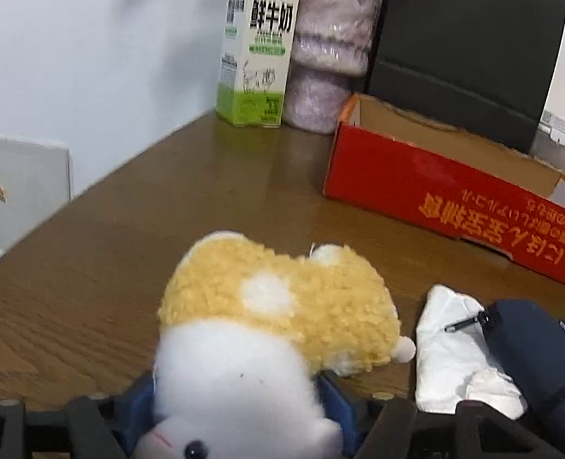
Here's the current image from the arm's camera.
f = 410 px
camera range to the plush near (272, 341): 13 cm
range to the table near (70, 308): 19 cm
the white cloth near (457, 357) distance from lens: 19 cm
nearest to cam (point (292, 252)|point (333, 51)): point (292, 252)
